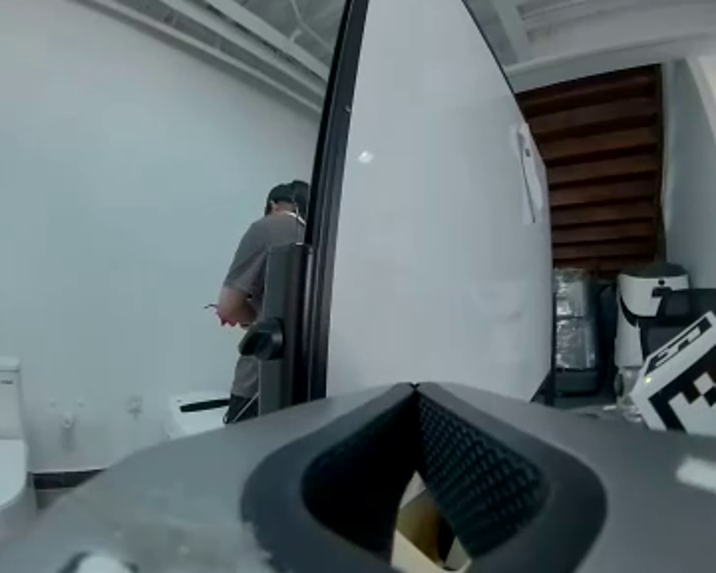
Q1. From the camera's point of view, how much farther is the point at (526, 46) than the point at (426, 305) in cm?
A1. Roughly 102 centimeters.

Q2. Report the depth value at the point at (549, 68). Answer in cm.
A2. About 134 centimeters from the camera.

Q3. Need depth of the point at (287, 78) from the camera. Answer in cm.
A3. The point at (287, 78) sits about 178 centimeters away.

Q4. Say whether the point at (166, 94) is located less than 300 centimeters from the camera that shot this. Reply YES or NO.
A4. YES.

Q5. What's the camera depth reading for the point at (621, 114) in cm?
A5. Looks like 146 centimeters.

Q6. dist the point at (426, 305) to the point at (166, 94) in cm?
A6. Roughly 204 centimeters in a straight line.

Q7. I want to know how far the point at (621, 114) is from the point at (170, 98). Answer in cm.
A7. About 313 centimeters, straight-line.

